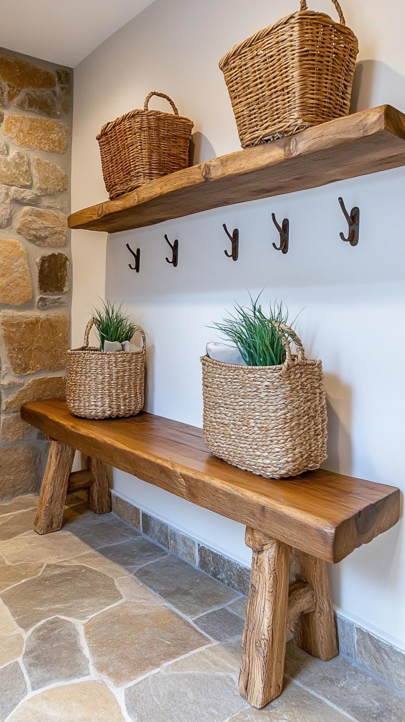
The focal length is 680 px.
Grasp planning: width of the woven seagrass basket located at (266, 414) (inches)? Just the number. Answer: 14.8
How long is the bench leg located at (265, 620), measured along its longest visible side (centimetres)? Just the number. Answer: 45.2
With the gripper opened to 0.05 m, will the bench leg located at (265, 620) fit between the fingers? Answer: no
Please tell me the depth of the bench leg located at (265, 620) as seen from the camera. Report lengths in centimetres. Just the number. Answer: 180.7
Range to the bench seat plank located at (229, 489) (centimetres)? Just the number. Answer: 184.0
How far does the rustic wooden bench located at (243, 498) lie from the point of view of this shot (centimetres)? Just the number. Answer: 179.8
